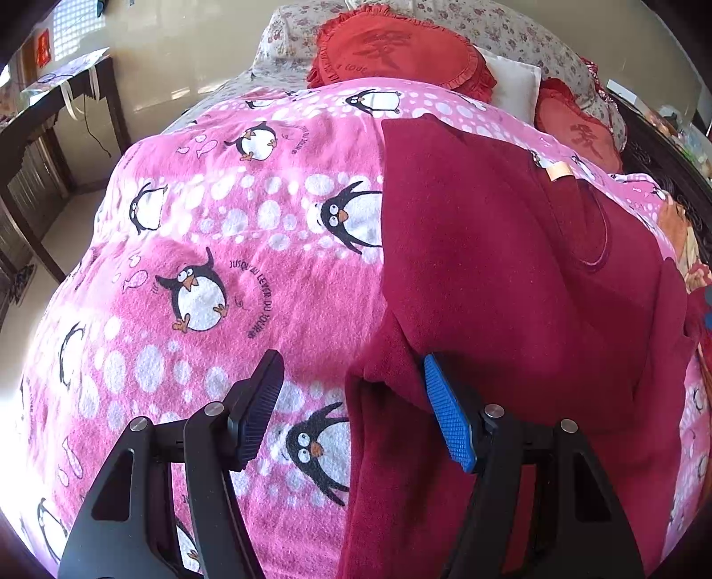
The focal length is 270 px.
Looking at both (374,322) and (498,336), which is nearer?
(498,336)

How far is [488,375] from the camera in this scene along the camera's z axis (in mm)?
106

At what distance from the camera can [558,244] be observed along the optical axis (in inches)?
6.29

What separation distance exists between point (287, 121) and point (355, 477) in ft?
0.860

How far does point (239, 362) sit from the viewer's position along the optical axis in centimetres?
12.5

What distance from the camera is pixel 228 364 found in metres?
0.123

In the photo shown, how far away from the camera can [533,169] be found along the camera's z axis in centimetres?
17.7

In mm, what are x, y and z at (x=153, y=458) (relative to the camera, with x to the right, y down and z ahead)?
(-58, 49, 53)

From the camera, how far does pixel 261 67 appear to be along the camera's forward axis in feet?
1.844

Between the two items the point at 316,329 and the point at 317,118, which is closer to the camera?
the point at 316,329

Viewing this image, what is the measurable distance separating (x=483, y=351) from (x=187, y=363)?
140 millimetres

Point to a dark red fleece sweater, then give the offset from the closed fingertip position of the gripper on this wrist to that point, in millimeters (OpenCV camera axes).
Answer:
(512, 285), offset (72, -37, -23)

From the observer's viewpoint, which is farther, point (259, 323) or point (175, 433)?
point (259, 323)

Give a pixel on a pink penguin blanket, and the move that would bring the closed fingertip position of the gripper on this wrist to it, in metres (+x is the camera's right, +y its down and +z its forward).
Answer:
[223, 267], offset (-0.077, -0.049, 0.021)

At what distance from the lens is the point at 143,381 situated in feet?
0.343

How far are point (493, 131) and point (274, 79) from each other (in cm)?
62.6

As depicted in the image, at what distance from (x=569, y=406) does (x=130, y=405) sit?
0.228 metres

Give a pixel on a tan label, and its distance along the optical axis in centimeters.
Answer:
(560, 172), 17.7 centimeters

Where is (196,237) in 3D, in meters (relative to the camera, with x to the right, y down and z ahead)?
(-0.104, -0.036, 0.160)

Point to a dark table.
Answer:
(45,116)

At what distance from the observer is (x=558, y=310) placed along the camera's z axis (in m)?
0.105
